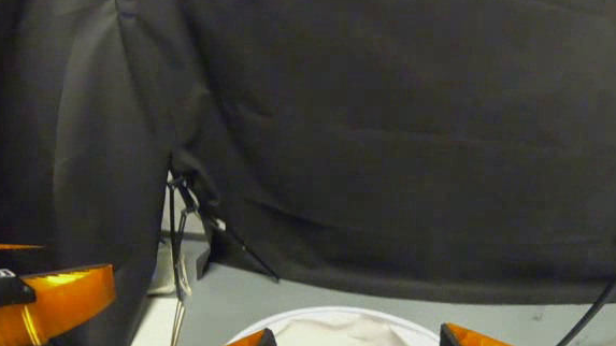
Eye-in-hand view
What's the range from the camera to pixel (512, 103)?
around 50.2cm
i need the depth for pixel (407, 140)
around 60.2cm
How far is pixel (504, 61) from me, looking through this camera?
around 46.6cm
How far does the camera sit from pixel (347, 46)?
around 52.9cm
